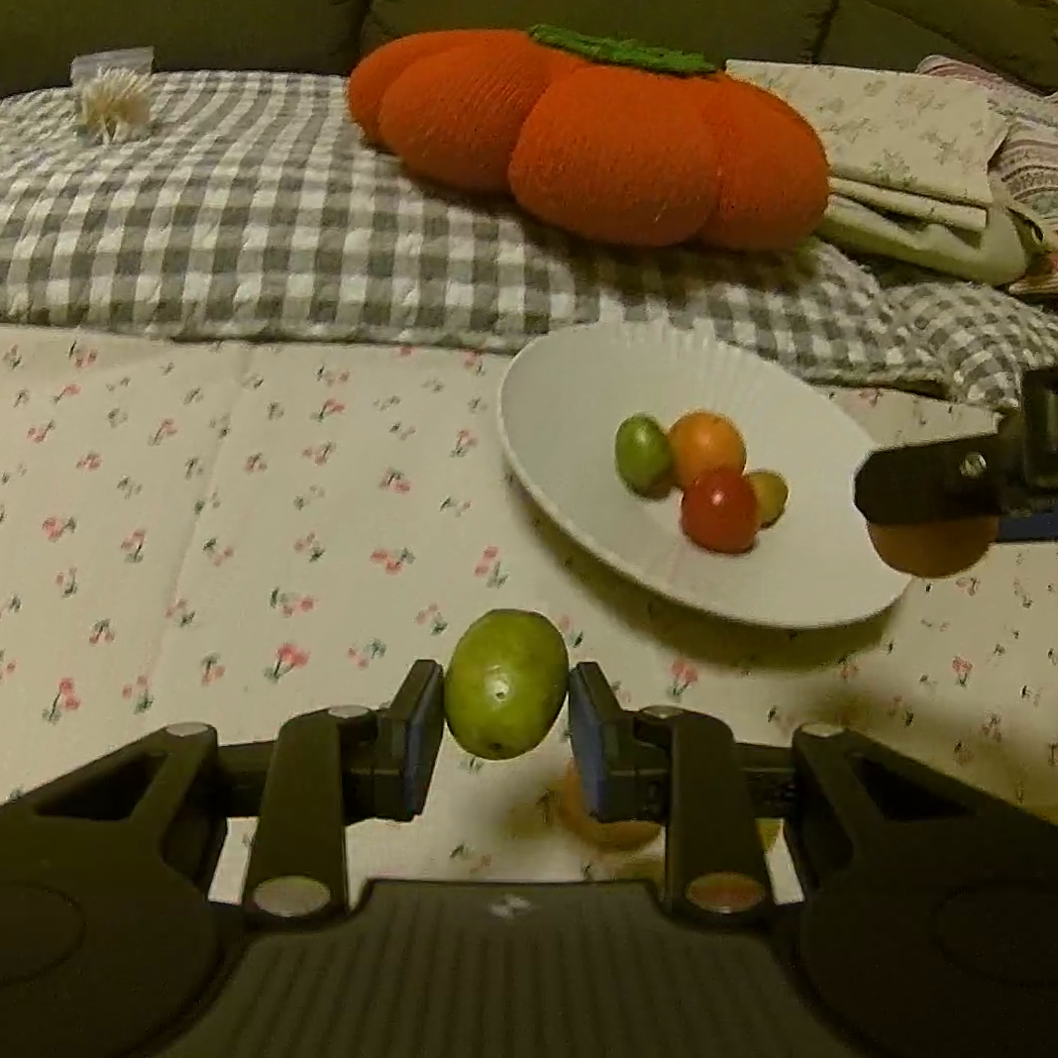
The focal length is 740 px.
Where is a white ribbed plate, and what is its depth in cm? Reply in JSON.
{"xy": [811, 571], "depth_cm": 31.3}
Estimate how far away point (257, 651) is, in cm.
26.1
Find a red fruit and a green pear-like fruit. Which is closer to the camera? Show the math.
Red fruit: pixel (717, 507), depth: about 31.9 cm
Green pear-like fruit: pixel (508, 660), depth: about 14.6 cm
Comparison: 14.6 < 31.9
Closer to the camera: green pear-like fruit
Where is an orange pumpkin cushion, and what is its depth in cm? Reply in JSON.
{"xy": [624, 155], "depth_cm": 39.0}
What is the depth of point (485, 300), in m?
0.420
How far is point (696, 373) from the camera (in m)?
0.402
